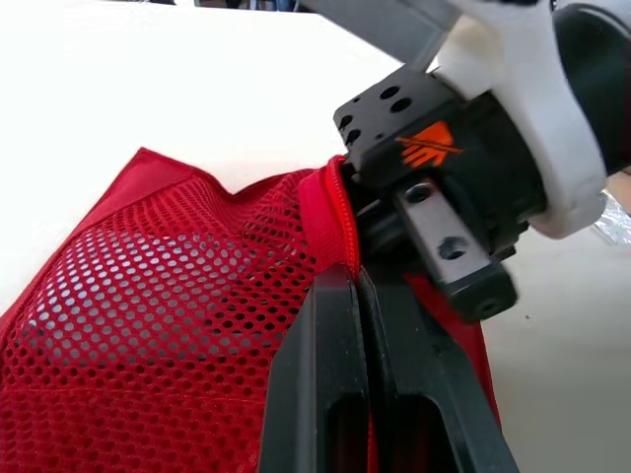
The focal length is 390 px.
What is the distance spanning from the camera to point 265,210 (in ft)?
0.534

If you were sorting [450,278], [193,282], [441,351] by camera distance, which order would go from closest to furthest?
[441,351], [450,278], [193,282]

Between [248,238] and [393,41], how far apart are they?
0.296 ft

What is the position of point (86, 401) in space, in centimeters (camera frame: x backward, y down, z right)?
(-11.1, 4.8, -6.7)

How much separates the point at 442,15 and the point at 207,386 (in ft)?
0.358

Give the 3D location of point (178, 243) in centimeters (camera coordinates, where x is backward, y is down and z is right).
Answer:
(-14.6, 0.2, -5.2)

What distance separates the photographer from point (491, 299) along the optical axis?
0.093 meters

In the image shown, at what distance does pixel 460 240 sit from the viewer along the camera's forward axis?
9.6 centimetres

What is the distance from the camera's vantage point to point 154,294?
0.128m

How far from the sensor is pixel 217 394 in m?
0.108

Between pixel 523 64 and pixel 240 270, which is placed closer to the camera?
pixel 523 64

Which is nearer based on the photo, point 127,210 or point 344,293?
point 344,293

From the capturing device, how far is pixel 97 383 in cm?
11.3

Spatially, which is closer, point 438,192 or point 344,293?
point 344,293

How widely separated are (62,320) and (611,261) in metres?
0.255

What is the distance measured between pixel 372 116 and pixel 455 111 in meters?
0.025

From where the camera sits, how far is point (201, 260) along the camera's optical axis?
0.140 meters

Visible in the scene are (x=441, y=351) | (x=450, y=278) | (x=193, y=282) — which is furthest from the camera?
(x=193, y=282)

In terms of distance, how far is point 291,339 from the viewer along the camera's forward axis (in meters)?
0.068

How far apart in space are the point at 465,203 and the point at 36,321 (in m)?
0.136

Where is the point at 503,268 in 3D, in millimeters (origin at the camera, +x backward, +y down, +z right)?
(-89, 7, 44)

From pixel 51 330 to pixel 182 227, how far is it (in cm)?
5.7

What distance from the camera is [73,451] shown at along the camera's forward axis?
0.105 m
